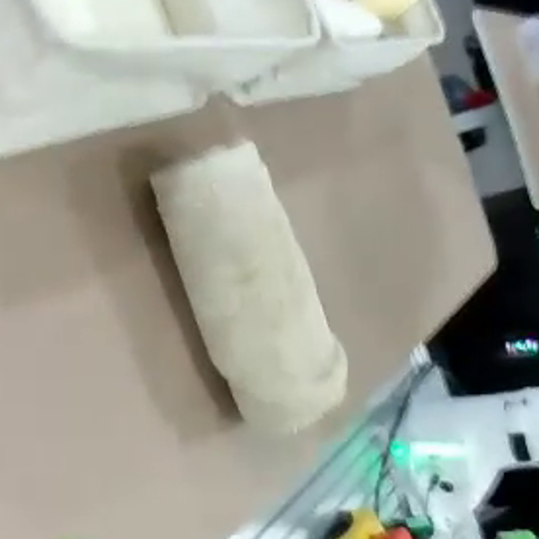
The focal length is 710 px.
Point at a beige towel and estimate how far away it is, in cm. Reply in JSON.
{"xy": [270, 338], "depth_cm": 48.6}
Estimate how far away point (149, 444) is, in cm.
47.2
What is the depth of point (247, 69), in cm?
50.1
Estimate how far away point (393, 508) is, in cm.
99.6
